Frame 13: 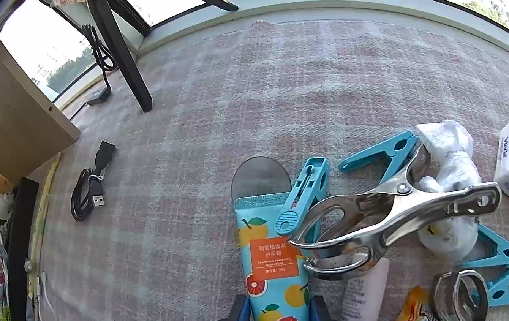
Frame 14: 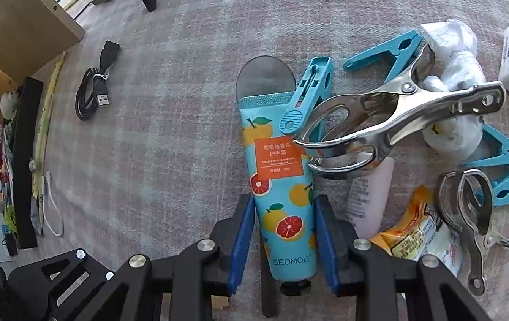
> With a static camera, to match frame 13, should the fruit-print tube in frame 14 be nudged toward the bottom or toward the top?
toward the bottom
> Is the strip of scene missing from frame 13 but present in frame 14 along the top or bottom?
bottom
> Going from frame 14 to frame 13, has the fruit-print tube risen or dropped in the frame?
dropped
